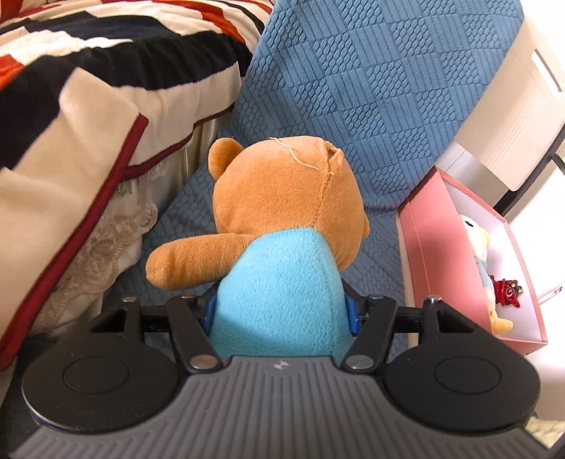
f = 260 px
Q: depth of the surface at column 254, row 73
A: around 348 millimeters
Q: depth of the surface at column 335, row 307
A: around 105 millimeters
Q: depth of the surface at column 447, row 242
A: around 358 millimeters
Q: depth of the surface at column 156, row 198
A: around 289 millimeters
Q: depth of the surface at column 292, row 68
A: around 344 millimeters
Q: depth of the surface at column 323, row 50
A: around 328 millimeters
